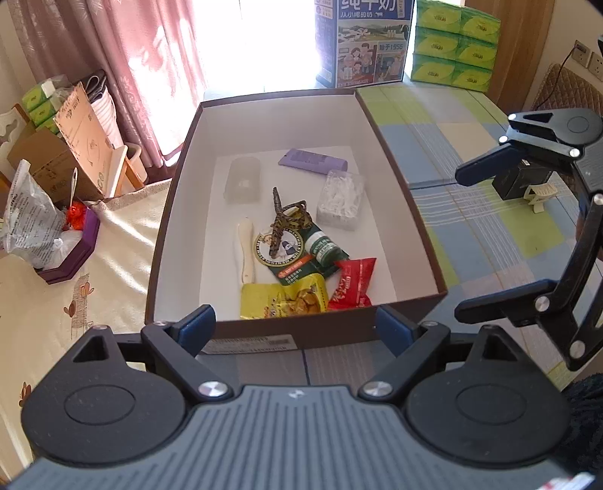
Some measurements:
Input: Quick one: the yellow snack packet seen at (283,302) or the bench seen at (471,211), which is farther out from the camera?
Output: bench
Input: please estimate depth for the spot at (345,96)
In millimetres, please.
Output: 387
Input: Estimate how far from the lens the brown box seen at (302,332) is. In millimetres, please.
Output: 228
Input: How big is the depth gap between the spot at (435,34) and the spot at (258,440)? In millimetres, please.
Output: 465
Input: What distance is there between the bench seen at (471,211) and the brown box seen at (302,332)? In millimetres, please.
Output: 344
